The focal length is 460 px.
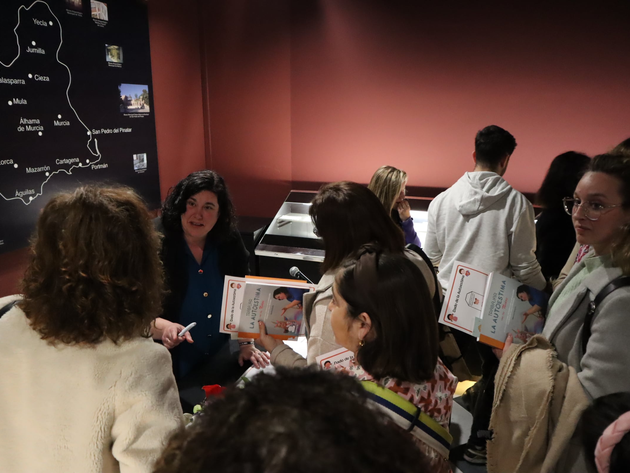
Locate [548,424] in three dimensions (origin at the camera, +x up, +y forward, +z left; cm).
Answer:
(-59, 142, -73)

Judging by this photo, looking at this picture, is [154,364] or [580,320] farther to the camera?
[580,320]

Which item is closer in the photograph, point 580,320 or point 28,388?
point 28,388

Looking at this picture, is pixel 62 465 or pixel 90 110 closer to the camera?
pixel 62 465

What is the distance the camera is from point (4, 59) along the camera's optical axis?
235cm

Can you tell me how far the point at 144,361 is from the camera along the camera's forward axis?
3.34ft

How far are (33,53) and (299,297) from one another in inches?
81.0

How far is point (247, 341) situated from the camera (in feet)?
6.86

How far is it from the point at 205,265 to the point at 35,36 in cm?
161

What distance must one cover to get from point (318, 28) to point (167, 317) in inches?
113

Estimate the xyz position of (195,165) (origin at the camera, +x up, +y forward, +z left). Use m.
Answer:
(0.65, 4.19, 1.08)

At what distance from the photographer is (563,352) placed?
1491 millimetres

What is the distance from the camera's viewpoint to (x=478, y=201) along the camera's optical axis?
253 cm

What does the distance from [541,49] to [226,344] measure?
3178 millimetres

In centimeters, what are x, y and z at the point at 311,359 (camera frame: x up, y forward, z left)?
(-40, 150, 1)

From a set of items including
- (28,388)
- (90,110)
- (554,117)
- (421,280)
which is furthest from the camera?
(554,117)

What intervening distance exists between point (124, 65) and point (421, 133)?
7.72 ft

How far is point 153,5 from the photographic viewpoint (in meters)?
3.44

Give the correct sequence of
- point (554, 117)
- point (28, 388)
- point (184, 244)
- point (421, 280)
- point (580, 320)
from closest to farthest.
point (28, 388), point (421, 280), point (580, 320), point (184, 244), point (554, 117)

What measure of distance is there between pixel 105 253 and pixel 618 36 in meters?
3.84

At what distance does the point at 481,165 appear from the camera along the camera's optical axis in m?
2.65

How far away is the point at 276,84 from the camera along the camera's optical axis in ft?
13.3

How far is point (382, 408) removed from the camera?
108 centimetres
